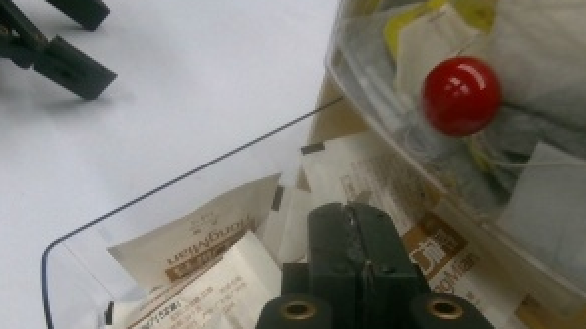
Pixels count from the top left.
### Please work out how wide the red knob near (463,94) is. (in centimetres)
1.6

